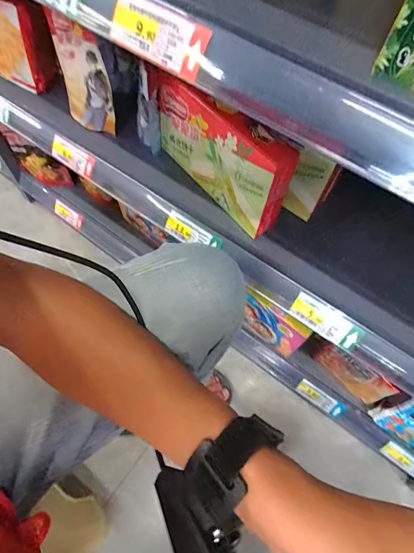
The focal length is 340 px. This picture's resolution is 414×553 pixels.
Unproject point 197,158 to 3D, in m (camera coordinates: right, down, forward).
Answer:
(-0.013, -0.172, 0.495)

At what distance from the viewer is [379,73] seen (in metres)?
0.237

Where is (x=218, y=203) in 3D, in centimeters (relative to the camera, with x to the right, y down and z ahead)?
(1.7, -10.8, 50.3)

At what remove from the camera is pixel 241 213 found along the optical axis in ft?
1.554

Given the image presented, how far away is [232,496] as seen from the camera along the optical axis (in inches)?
7.20

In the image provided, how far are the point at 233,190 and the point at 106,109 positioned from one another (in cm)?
26.2

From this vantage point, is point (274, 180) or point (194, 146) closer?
point (274, 180)

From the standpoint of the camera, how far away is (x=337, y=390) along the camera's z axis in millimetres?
666

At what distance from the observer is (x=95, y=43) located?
47.8cm

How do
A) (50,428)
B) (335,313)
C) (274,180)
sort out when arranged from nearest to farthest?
(50,428)
(274,180)
(335,313)

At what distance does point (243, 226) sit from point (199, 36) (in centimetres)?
24.9

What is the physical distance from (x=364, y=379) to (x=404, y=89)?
495 millimetres

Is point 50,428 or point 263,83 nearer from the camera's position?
point 263,83

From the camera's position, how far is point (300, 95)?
0.263 meters

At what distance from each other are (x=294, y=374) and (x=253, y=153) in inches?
18.53

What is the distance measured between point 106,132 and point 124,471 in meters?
0.652

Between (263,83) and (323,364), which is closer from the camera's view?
(263,83)

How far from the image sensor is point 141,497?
0.678 m

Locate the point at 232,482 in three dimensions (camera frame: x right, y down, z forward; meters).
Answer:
(0.014, 0.112, 0.184)

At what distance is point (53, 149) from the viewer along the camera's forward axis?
0.577 metres

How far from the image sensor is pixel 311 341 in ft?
2.156

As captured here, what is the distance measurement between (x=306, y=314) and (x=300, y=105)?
10.81 inches

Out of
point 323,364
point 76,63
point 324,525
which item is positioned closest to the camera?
point 324,525
